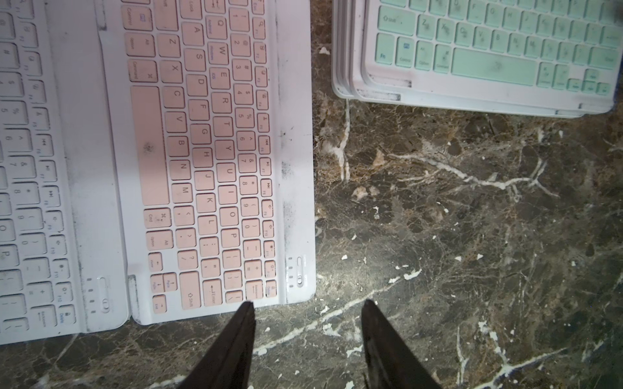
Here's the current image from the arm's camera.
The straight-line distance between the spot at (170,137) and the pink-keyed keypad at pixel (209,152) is 30 mm.
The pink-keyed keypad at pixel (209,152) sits 179 mm from the camera.
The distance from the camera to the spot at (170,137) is 172 mm.
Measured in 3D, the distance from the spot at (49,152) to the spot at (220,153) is 114 mm.
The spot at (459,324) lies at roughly 250 mm from the camera.
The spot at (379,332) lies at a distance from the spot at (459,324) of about 250 mm.
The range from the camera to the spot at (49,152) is 155 mm.
